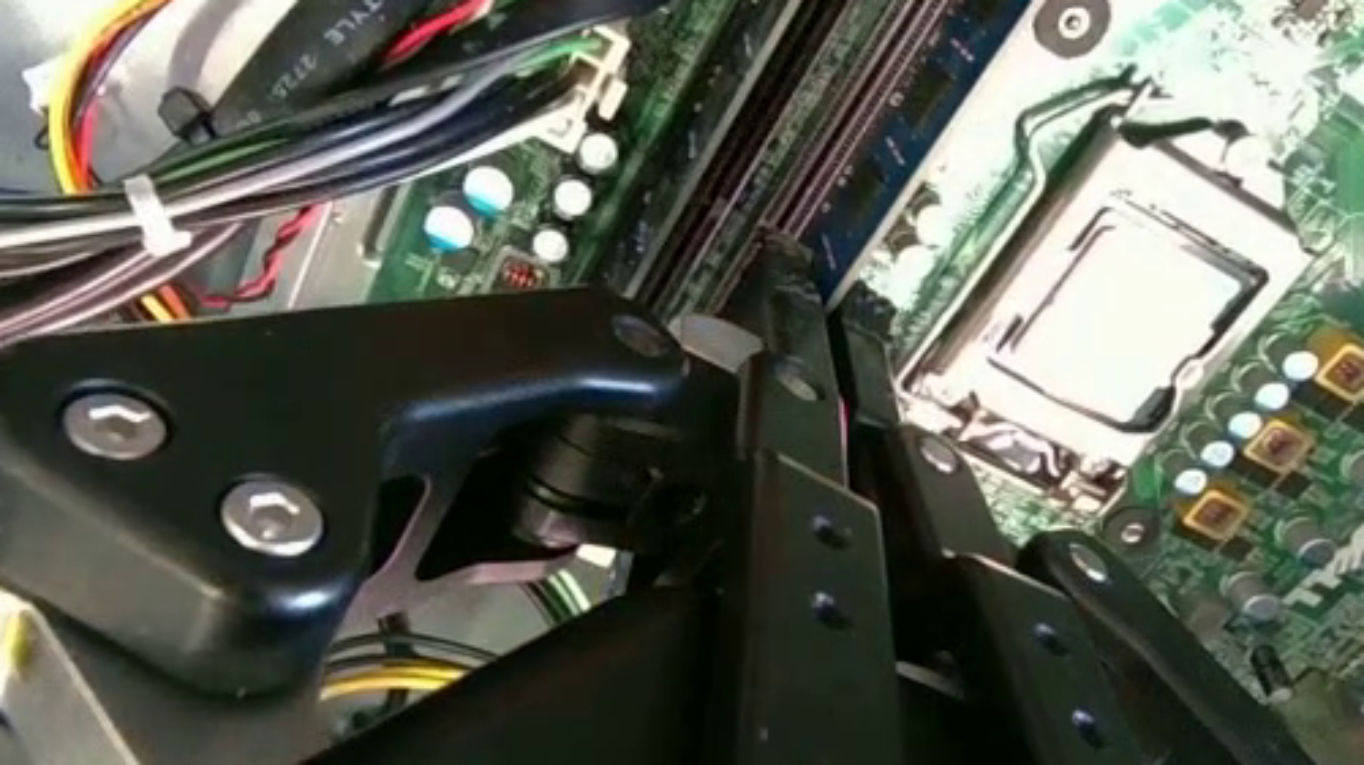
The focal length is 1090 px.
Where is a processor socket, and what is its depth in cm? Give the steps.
Location: (1144, 265)
Endpoints: (1017, 429), (1217, 174)
Size in the image = sqrt((1217 - 1017)^2 + (429 - 174)^2) = 324 px
Actual size: about 5.5 cm
Depth = focal length * actual size / size in the image = 1090 * 5.5 / 324 = 18.5 cm
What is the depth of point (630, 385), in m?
0.107
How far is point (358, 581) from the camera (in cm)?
7.1
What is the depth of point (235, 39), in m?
0.182
